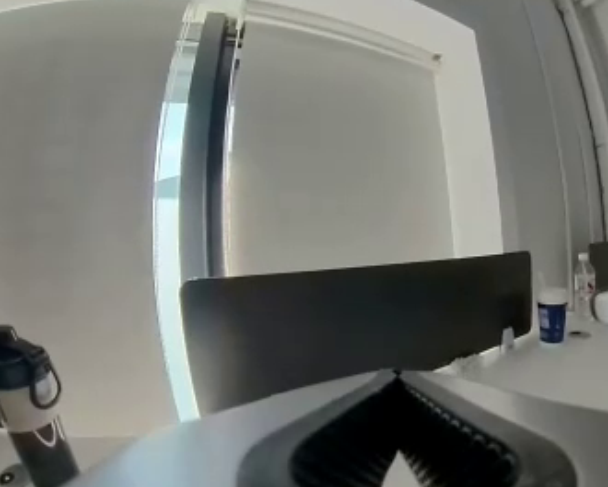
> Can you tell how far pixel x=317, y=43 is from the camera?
~0.742 metres
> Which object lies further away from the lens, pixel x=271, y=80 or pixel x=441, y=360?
pixel x=271, y=80
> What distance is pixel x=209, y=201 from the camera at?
~0.698 metres
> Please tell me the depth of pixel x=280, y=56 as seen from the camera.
~0.716 metres
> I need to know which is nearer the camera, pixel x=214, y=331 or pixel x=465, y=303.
pixel x=214, y=331
